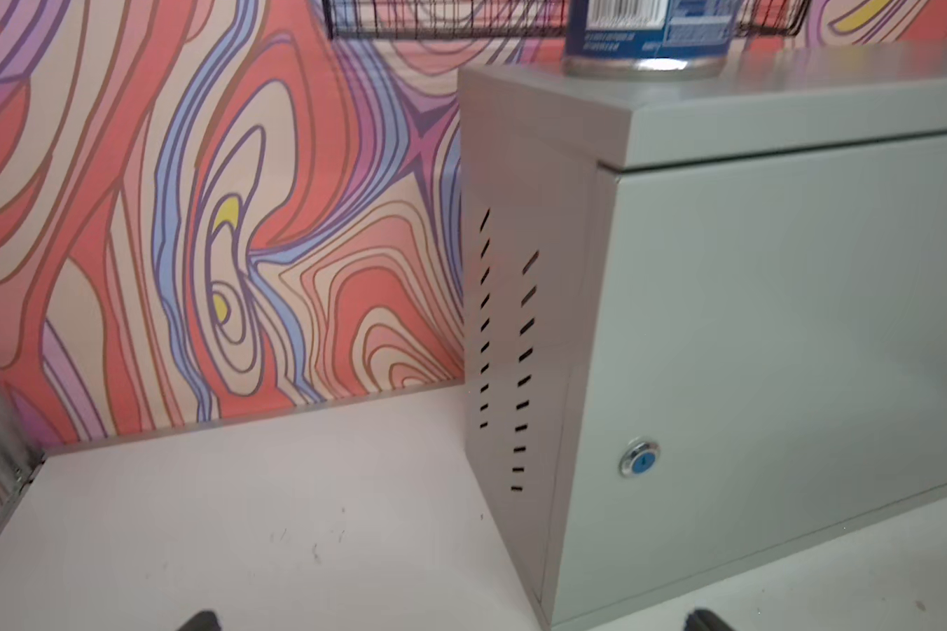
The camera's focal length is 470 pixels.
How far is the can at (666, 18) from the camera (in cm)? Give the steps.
Physical size ≈ 7.8 cm
Opposite edges: (569, 18), (737, 18)
Apparent size = 737 - 569 = 168 px
Depth = focal length × physical size / apparent size = 470 × 7.8 / 168 = 21.8 cm
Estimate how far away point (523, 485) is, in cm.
35.8
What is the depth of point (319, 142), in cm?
49.6
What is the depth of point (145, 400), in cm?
58.7
